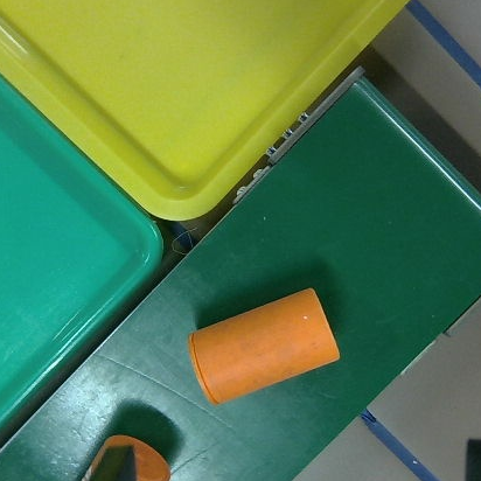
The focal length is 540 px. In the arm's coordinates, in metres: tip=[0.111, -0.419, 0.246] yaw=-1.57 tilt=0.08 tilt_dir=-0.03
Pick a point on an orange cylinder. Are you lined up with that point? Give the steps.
Orange cylinder: pixel (271, 343)
Where the gripper would land: (278, 352)
Error right in the image ≈ -0.003 m
Error up in the image ≈ 0.005 m
Image right, in the arm's axes = (cos(yaw), sin(yaw)) = (cos(-1.57), sin(-1.57)) = (0.001, -1.000)
Image up, in the arm's axes = (-sin(yaw), cos(yaw)) = (1.000, 0.001)
Move = error right × image right + error up × image up = -0.003 × (0.001, -1.000) + 0.005 × (1.000, 0.001) = (0.005, 0.003) m
Goal = tip + move = (0.111, -0.419) + (0.005, 0.003) = (0.116, -0.416) m
Length of the move = √(0.005² + 0.003²) = 0.006 m
Lined up (within 0.02 m)? 0.006 < 0.02, so yes
